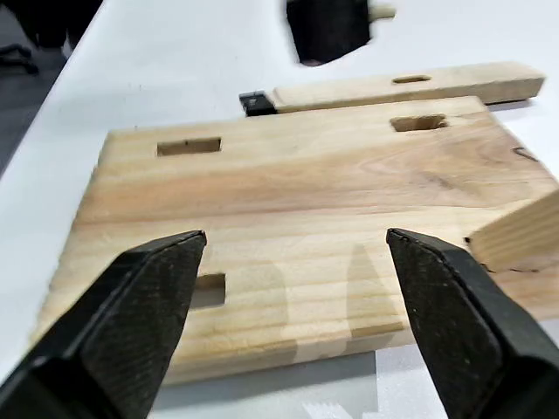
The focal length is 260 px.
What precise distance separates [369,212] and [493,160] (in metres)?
0.089

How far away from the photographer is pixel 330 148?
153 millimetres

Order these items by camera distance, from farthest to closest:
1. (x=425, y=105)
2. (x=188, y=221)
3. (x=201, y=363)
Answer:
(x=425, y=105), (x=188, y=221), (x=201, y=363)

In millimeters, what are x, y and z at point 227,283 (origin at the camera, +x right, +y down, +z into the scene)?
(-24, 25, 109)

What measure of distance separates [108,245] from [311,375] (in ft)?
0.358

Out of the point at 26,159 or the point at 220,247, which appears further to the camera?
the point at 26,159

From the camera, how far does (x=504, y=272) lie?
0.104 m

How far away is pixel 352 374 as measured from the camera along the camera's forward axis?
11.5 centimetres

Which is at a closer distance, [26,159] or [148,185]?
[148,185]

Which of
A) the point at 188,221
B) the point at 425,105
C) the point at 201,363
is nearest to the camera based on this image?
the point at 201,363

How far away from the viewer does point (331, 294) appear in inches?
4.06

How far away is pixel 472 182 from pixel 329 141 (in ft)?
0.257

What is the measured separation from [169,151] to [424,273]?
0.532ft

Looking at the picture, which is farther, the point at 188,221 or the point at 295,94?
the point at 295,94

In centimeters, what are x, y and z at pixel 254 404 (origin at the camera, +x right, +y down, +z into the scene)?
(-1.2, 7.6, 11.0)

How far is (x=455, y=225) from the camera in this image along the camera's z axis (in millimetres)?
121

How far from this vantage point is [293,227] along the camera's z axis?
0.400 ft

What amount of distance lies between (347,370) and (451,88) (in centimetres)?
20.8

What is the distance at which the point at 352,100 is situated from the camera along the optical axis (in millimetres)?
202

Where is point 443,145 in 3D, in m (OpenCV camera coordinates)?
(0.092, -0.045, 0.154)

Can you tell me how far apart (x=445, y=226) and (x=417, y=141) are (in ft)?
0.195

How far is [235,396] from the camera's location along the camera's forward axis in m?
0.112

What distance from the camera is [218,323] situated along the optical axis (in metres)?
0.101
